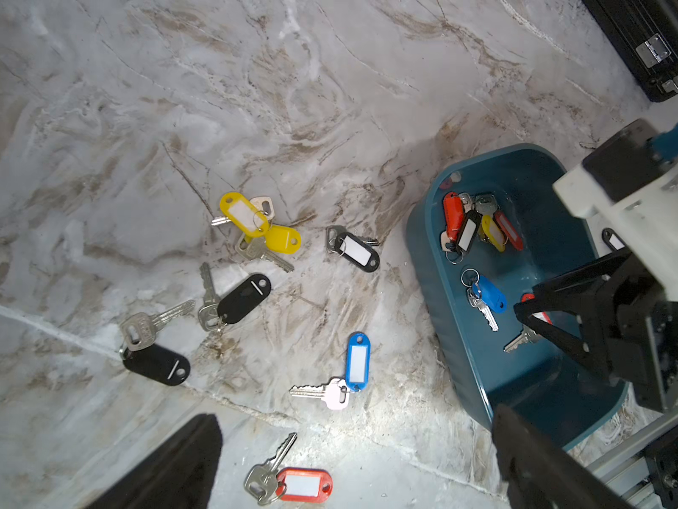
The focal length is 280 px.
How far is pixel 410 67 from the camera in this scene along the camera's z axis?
31.3 centimetres

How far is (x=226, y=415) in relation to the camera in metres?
0.235

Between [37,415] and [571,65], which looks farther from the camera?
[571,65]

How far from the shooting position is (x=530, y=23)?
359 millimetres

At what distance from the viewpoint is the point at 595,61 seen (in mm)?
377

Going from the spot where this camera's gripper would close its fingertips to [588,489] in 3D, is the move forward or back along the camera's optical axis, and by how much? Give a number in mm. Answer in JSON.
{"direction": "back", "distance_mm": 37}

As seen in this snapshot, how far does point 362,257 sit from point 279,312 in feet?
0.294

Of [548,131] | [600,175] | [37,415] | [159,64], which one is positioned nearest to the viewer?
[600,175]

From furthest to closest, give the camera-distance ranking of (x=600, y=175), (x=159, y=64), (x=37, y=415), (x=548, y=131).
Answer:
(x=548, y=131)
(x=159, y=64)
(x=37, y=415)
(x=600, y=175)

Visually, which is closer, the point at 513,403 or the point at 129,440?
the point at 129,440

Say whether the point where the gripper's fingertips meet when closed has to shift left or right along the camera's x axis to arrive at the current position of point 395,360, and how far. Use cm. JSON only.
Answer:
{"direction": "right", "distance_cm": 4.9}

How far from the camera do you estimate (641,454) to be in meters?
0.315

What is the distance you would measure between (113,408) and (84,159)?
18.1 centimetres

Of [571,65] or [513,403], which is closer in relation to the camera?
[513,403]

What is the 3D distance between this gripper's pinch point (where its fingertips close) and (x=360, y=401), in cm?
18.0

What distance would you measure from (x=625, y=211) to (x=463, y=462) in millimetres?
247

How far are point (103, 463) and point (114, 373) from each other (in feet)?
0.195

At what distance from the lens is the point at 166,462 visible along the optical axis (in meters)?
0.074

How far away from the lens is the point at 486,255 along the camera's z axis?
300 millimetres

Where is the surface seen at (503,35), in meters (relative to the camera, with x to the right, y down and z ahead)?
(0.202, -0.250, 0.346)

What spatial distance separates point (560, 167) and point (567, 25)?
260mm

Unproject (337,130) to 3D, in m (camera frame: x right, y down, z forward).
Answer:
(0.000, -0.114, 0.287)

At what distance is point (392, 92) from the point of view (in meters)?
0.305

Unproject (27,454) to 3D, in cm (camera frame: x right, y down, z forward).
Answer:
(-21.6, 13.0, 20.9)

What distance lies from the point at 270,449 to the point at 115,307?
6.37 inches

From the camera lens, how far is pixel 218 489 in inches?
8.93

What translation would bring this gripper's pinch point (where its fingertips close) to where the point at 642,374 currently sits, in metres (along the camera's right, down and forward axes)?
(0.167, 0.010, 0.056)
